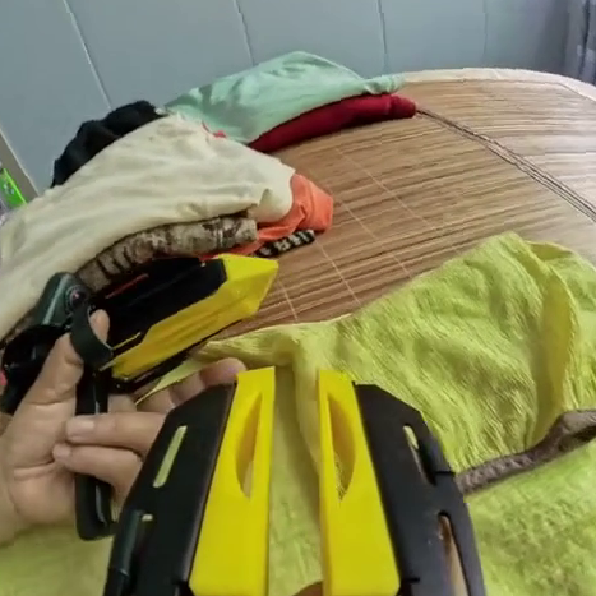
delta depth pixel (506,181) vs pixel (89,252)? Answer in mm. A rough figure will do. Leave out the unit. 119
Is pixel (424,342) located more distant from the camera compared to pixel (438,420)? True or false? true
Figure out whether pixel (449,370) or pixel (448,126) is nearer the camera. pixel (449,370)
